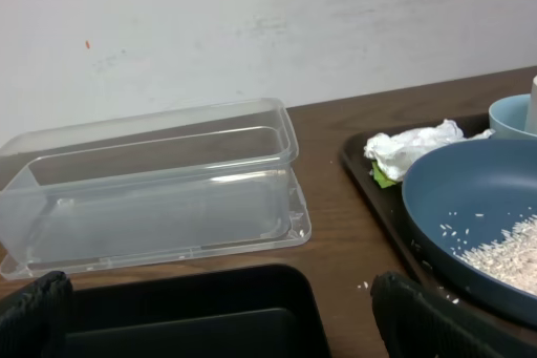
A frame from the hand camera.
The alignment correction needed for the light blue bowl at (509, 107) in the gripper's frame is 12.8 inches right and 1.3 inches down.
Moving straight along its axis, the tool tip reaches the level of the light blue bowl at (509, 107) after 12.0 inches.
